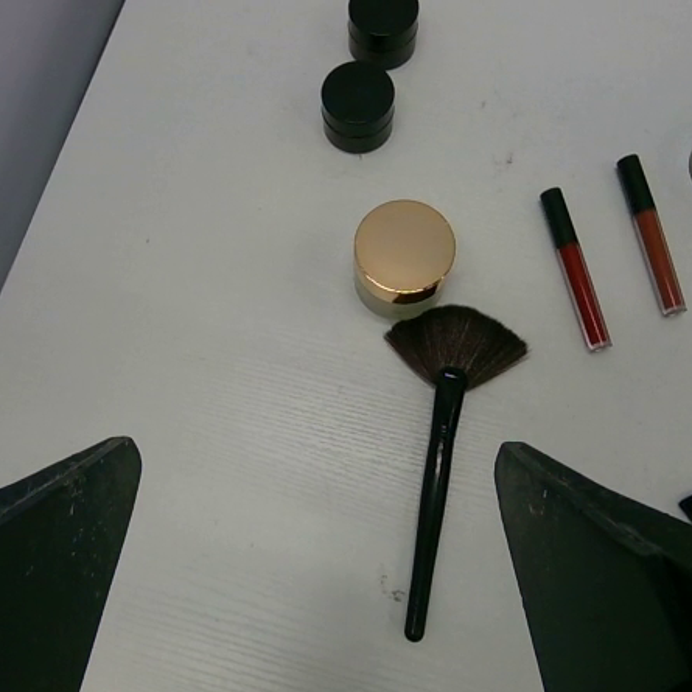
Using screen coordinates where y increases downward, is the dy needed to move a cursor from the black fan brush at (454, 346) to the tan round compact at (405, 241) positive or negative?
Negative
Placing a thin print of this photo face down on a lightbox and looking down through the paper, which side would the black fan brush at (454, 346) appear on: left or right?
Left
